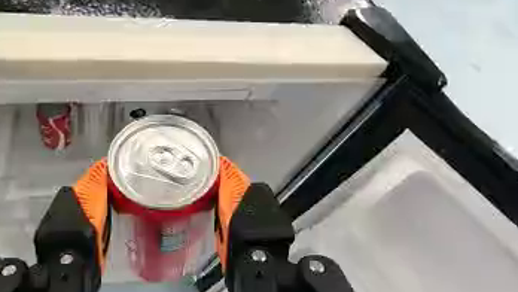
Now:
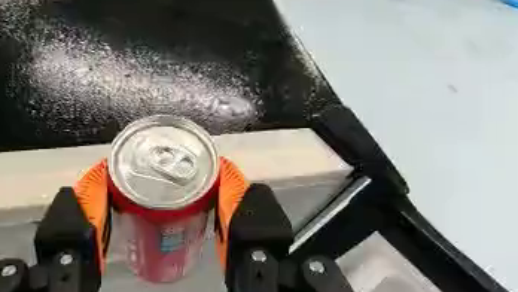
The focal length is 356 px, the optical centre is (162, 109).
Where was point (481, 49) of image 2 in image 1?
[510, 32]
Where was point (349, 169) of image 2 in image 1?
[383, 64]
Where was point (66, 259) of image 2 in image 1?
on the gripper
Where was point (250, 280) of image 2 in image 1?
on the gripper
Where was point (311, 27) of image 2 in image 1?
hidden
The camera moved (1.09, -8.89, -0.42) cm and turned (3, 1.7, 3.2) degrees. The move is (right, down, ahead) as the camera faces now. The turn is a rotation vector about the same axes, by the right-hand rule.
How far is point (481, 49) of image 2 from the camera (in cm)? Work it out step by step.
In image 1: (510, 32)
Lens distortion: too large to triangulate
Estimated depth ≈ 213.5 cm
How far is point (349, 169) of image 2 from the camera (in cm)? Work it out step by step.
In image 1: (383, 64)
Lens distortion: small
Without the rotation = (383, 64) rotated by (-3, -1.7, -3.2) degrees = (365, 72)
Shift in y = 72 - 169 = -97 px
Pixels from centre = 72 - 109 = -37 px
Depth = (focal length * move down - pixels from centre * move ahead) / shift = (356 * (-8.89) - (-37) * (-0.42)) / (-97) = (-3164.84 - 15.54) / (-97) = -3180.38 / (-97) = 32.8 cm
